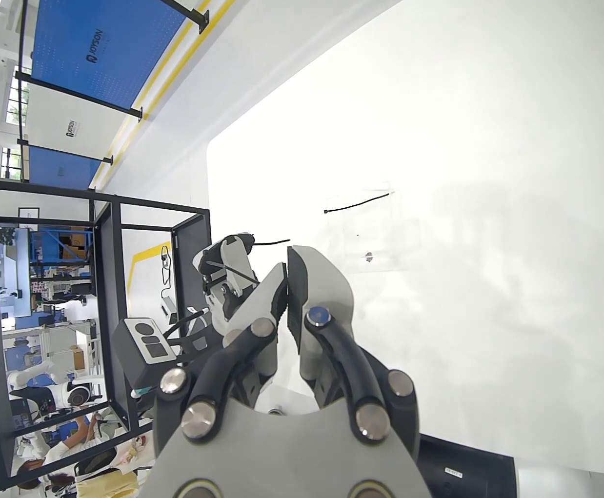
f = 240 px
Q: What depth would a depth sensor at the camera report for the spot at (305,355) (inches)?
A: 3.3 inches.
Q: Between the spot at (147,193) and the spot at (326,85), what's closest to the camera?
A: The spot at (326,85).
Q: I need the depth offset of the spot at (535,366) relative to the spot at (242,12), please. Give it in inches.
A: -55.5 inches.
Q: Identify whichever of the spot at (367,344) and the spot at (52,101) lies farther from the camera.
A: The spot at (52,101).
